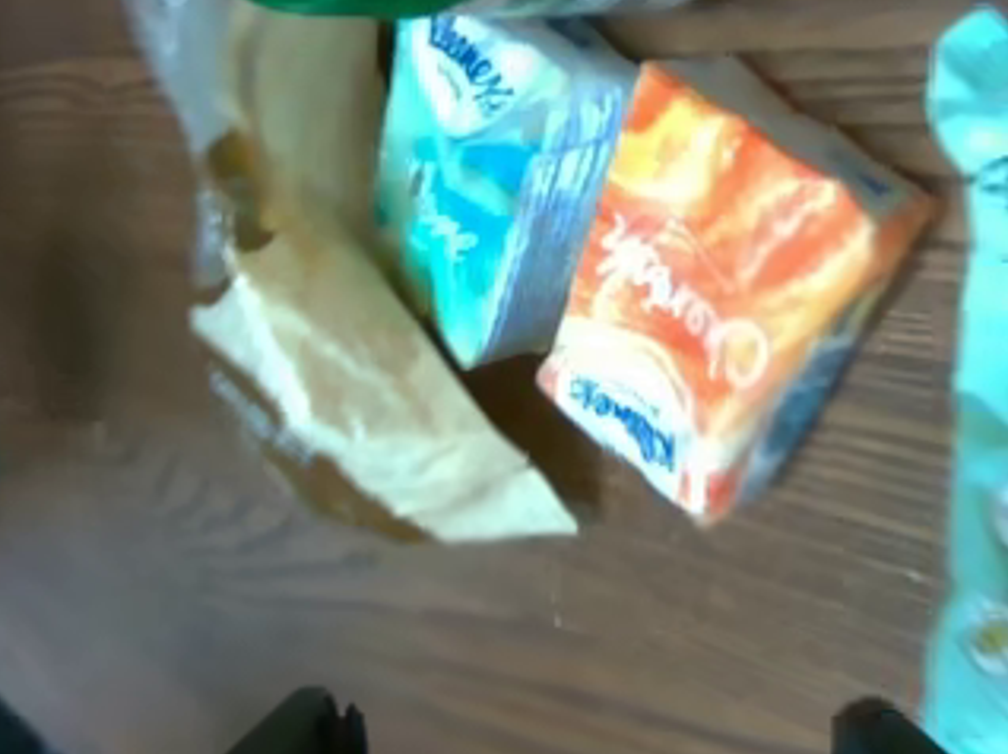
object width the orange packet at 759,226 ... 5 cm.
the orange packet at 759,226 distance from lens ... 17 cm.
